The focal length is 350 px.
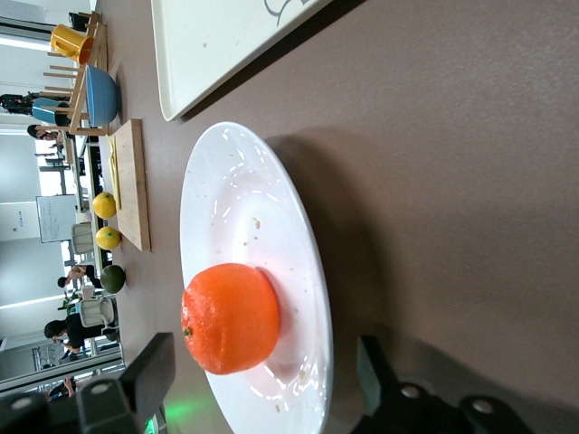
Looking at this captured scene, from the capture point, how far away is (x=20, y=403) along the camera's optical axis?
0.100 metres

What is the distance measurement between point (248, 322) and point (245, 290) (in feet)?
0.067

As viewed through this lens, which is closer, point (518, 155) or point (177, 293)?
point (518, 155)

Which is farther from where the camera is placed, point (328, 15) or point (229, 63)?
point (229, 63)

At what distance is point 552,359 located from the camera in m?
0.111

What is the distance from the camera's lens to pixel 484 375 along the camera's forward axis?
0.131m

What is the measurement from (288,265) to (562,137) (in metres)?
0.157

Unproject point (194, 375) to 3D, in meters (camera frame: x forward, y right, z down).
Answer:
(0.472, -0.133, 0.214)

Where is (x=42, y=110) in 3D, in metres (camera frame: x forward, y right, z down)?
(0.997, -0.719, -0.310)

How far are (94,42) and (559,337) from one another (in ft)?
3.537

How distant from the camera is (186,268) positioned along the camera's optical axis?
1.117 ft

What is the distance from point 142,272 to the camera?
2.446 ft

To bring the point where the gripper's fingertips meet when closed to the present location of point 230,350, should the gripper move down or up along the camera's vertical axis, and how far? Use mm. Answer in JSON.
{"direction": "down", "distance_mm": 22}

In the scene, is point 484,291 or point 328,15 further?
point 328,15

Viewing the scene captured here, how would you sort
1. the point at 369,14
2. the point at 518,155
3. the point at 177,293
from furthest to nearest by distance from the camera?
the point at 177,293 > the point at 369,14 > the point at 518,155

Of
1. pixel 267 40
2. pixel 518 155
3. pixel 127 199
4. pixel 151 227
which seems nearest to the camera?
pixel 518 155

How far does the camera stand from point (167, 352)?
148 millimetres

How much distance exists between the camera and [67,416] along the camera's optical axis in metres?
0.102

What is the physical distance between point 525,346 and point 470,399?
0.106 ft

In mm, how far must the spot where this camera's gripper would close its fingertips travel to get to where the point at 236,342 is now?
62

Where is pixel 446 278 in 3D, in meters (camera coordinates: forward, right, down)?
(0.141, 0.063, 0.024)

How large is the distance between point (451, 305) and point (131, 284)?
92.0cm

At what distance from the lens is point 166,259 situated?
547 mm

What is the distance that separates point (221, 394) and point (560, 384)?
253 mm

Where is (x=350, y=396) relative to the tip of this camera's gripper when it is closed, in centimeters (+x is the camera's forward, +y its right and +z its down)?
(3.1, 4.4, 4.0)

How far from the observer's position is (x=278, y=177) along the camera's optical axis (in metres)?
0.198

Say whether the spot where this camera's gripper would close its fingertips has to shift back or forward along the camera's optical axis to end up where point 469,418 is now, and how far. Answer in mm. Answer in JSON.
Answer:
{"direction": "back", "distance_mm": 69}
